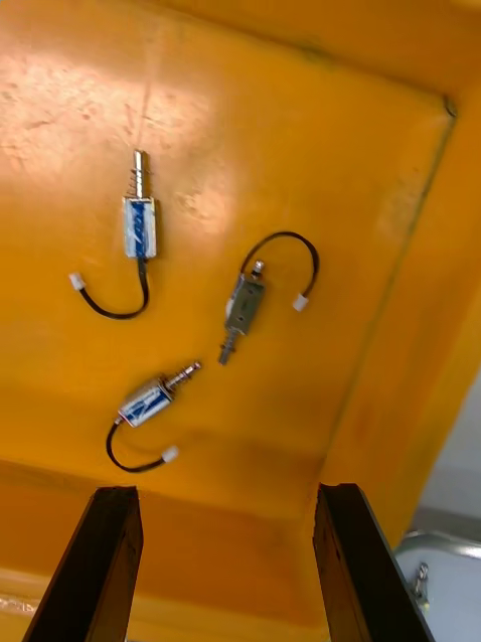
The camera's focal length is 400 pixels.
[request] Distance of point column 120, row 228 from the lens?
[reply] That's 21 cm.
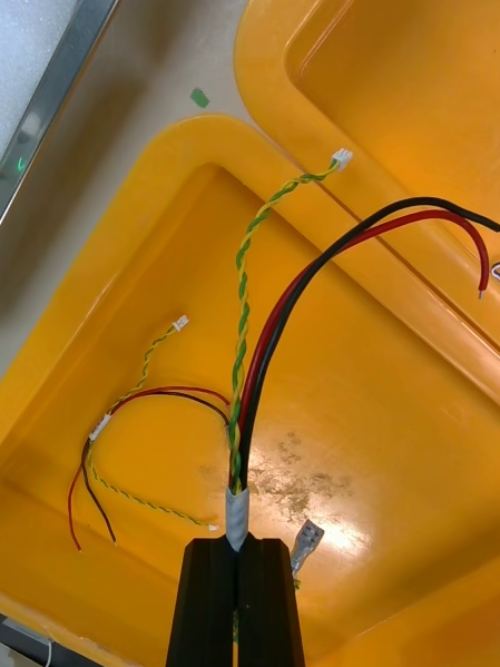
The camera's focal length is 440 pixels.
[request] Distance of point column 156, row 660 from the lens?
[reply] That's 29 cm.
